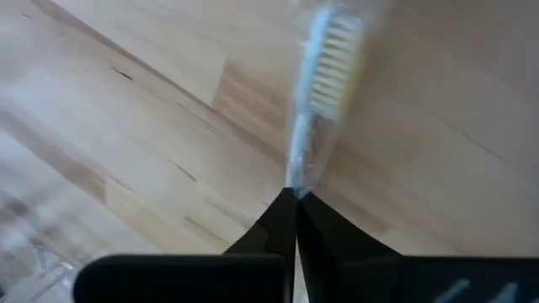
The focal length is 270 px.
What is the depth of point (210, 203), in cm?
14.9
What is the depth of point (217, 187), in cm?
14.1
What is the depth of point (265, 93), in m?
0.106
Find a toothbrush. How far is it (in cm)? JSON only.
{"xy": [332, 66], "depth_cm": 8.9}
